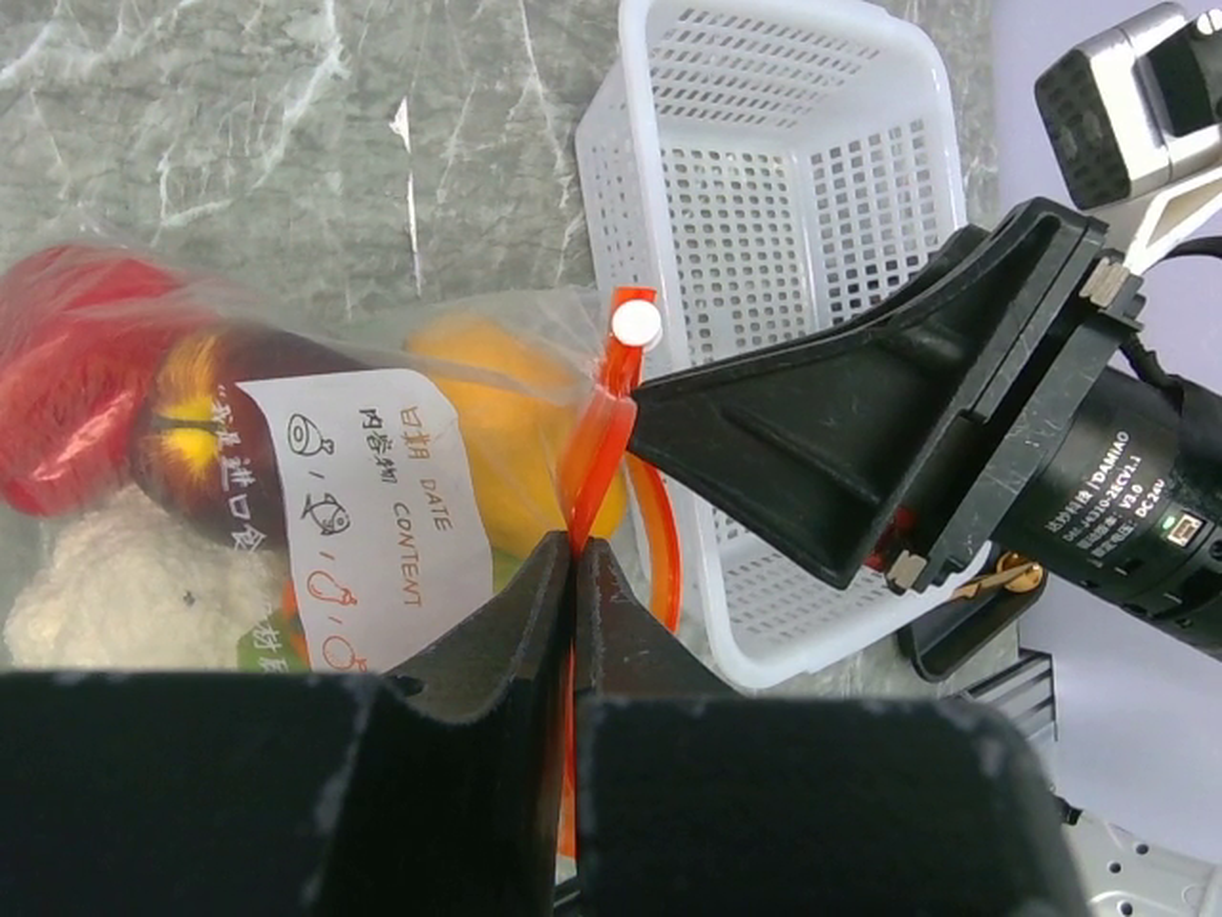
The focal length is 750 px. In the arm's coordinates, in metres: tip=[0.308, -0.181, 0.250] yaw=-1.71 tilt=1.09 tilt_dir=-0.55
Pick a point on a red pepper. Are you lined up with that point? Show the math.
Red pepper: at (90, 314)
Where the gripper would land, going straight down: (463, 542)
Error right in the picture ≈ -0.079 m
Error up in the picture ≈ 0.075 m
Picture right, in the arm's axes = (cos(yaw), sin(yaw)) = (cos(-1.71), sin(-1.71)) = (-0.139, -0.990)
Picture up, in the arm's axes = (-sin(yaw), cos(yaw)) = (0.990, -0.139)
Move = error right · picture right + error up · picture up = -0.079 · (-0.139, -0.990) + 0.075 · (0.990, -0.139) = (0.085, 0.068) m
New position = tip + move = (0.308, -0.181) + (0.085, 0.068) = (0.393, -0.113) m
Distance to move = √(0.085² + 0.068²) = 0.109 m
Lined up (within 0.02 m)? 0.109 ≥ 0.02, so no
